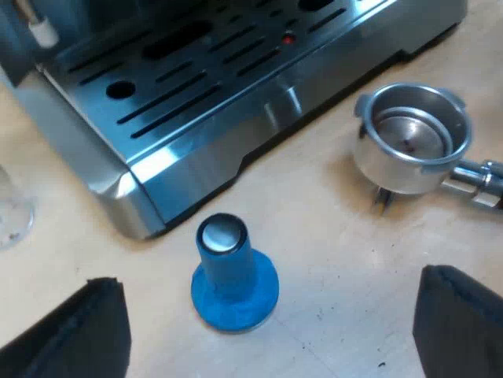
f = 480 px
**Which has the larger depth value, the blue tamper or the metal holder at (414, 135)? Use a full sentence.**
Out of the blue tamper and the metal holder at (414, 135), the one further from the camera is the metal holder.

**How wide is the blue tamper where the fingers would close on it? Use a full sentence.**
Edge to edge, the blue tamper spans 4.7 cm.

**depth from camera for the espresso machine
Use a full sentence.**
Seen from the camera, the espresso machine lies at a depth of 29.7 cm.

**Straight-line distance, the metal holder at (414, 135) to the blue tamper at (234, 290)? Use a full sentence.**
The metal holder at (414, 135) and the blue tamper at (234, 290) are 14.0 cm apart.

